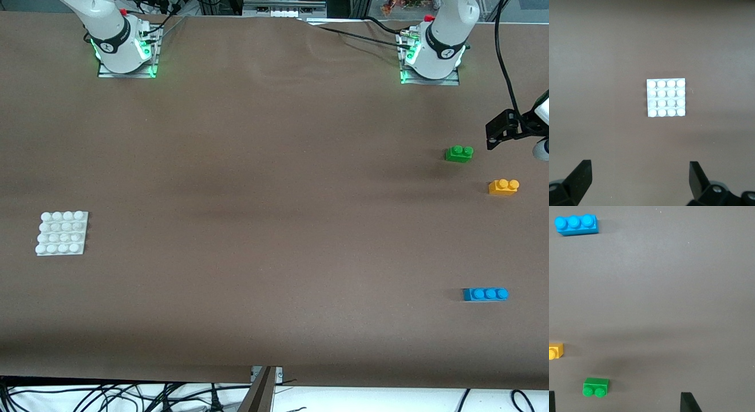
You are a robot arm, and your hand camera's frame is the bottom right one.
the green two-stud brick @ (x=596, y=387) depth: 554 mm
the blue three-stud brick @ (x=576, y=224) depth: 489 mm
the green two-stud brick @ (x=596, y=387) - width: 65 mm
